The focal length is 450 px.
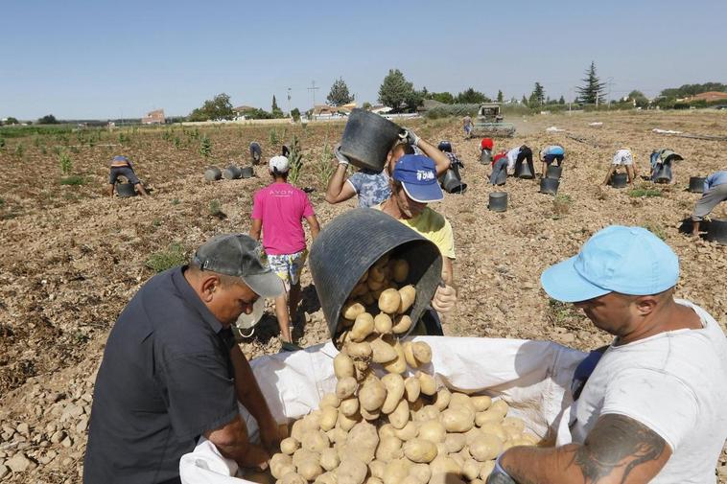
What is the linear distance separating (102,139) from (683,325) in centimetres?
3472

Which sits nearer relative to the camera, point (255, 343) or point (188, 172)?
point (255, 343)

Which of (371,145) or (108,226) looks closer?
(371,145)

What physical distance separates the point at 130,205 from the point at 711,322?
1099 cm

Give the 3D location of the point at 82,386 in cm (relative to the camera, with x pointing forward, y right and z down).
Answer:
(376, -236, 122)

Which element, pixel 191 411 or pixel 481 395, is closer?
pixel 191 411

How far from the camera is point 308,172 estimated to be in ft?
45.8

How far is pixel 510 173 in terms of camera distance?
1320 cm

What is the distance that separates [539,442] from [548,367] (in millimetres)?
369

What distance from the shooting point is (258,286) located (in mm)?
1723

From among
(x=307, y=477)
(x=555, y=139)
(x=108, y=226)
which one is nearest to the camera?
(x=307, y=477)

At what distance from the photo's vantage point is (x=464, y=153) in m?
18.3

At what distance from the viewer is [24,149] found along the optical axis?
2388 centimetres

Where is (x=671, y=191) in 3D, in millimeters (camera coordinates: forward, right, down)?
(10102, 6963, -1148)

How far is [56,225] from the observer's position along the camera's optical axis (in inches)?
338

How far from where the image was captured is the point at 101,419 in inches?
69.8

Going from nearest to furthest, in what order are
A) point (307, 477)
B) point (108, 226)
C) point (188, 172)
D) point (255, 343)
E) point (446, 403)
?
point (307, 477) → point (446, 403) → point (255, 343) → point (108, 226) → point (188, 172)

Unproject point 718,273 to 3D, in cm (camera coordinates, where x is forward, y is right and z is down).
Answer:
(566, 450, 40)

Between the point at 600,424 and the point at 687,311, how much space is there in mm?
502

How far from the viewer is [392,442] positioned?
2135 millimetres

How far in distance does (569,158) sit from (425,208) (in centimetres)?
1457

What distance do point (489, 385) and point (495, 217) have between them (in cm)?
681

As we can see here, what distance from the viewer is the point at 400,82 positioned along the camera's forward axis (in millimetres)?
70000
